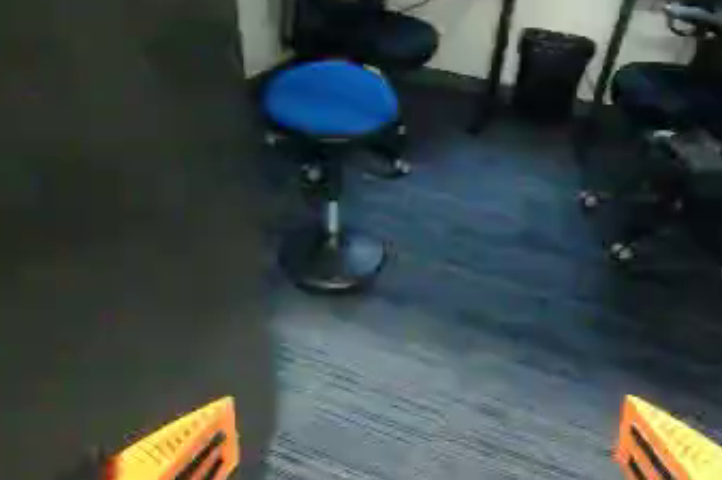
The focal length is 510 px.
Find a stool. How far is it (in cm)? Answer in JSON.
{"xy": [334, 105], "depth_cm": 120.5}
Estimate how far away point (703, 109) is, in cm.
147.9
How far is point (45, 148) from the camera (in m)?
0.352
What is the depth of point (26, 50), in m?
0.323
